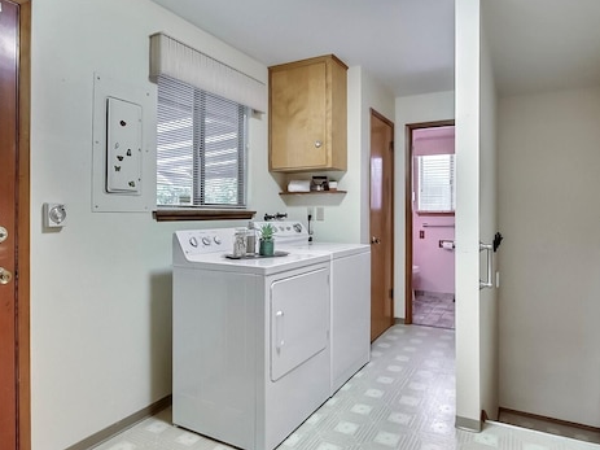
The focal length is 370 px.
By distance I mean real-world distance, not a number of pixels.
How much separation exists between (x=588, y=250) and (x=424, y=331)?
1.82 metres

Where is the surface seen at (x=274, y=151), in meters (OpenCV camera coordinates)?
(-0.22, -0.66, 3.24)

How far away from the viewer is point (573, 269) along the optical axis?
11.5ft

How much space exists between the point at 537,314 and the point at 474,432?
2.33m

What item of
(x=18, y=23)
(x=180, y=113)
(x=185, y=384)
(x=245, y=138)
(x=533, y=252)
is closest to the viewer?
(x=18, y=23)

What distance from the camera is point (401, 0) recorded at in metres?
2.08

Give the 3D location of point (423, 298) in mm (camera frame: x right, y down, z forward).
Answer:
(1899, 1121, 5532)

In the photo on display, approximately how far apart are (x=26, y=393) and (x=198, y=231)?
1045 mm

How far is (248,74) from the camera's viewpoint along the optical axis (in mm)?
2981

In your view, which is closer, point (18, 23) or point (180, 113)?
point (18, 23)

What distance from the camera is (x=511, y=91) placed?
367 cm

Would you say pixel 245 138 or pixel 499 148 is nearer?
pixel 245 138

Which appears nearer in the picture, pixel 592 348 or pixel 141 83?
pixel 141 83

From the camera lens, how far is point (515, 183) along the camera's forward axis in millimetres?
3828

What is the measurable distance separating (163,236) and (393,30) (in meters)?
2.07

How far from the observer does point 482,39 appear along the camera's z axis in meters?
2.12

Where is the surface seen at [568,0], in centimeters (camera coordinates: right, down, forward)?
(160, -134, 200)

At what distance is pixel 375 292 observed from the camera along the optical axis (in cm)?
351

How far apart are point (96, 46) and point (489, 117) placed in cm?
254

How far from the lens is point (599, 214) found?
134 inches

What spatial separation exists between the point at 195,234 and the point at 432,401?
5.89 ft

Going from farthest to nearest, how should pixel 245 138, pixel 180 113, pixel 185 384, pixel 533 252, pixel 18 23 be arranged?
1. pixel 533 252
2. pixel 245 138
3. pixel 180 113
4. pixel 185 384
5. pixel 18 23

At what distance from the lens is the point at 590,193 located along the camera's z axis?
3.44 m
